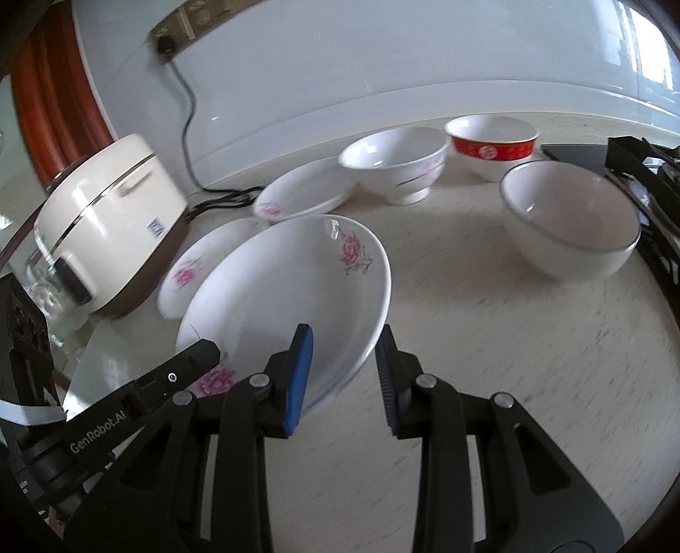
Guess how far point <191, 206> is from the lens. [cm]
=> 42.6 cm
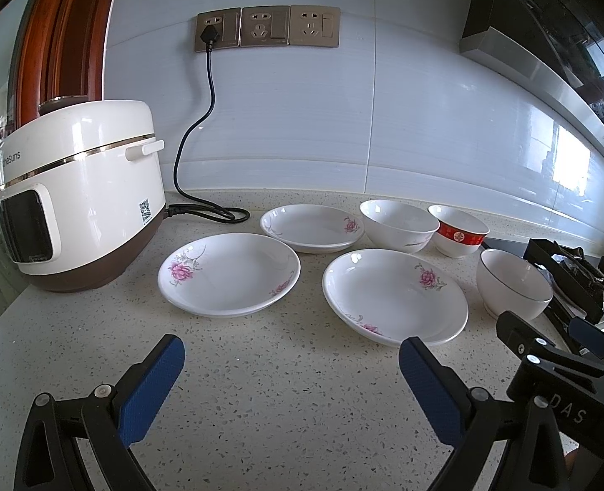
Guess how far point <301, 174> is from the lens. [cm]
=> 42.5 cm
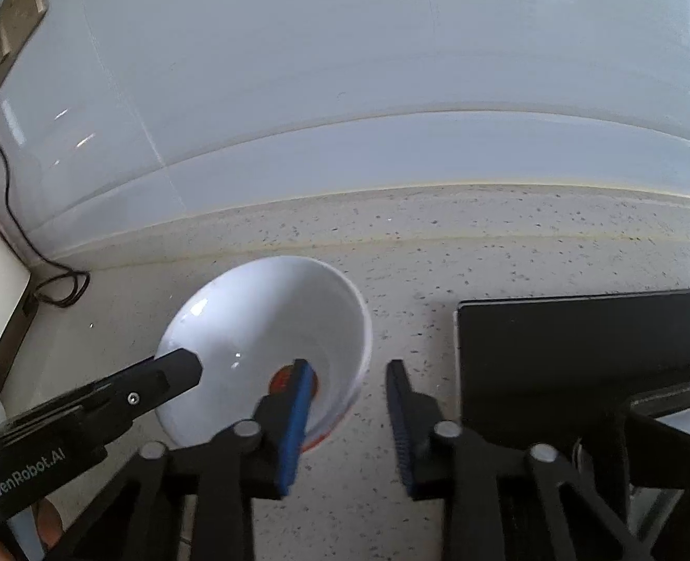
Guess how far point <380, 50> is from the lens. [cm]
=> 15.1 cm
